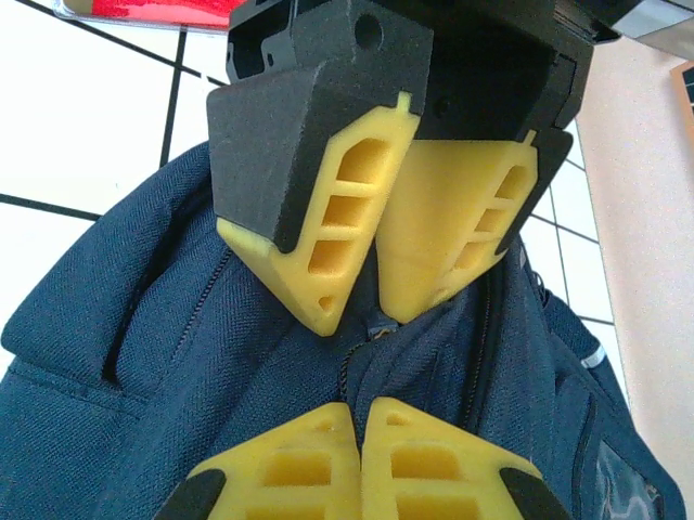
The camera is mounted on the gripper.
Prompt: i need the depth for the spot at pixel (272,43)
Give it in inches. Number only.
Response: 3.7

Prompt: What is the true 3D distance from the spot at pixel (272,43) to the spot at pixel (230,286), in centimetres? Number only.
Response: 6.5

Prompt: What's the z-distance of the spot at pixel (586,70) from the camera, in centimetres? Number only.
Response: 10.8

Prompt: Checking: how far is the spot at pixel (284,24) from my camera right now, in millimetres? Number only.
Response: 102

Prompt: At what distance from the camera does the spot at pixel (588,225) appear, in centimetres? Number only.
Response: 51.6

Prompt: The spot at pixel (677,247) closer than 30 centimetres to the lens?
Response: nope

